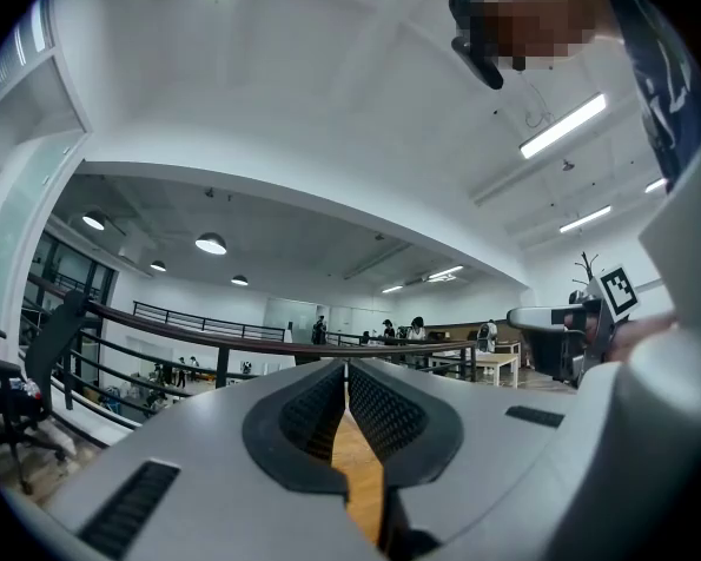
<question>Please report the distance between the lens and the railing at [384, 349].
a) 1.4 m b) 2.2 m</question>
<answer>a</answer>
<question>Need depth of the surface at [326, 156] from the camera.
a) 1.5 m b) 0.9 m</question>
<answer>a</answer>
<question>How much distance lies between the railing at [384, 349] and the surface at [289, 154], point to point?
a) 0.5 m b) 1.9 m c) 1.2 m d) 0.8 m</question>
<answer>b</answer>
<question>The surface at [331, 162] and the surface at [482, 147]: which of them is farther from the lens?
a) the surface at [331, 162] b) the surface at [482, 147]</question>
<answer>b</answer>
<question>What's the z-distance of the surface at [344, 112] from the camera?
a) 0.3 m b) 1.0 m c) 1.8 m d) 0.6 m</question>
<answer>c</answer>
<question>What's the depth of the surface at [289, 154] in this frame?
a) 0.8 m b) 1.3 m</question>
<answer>b</answer>
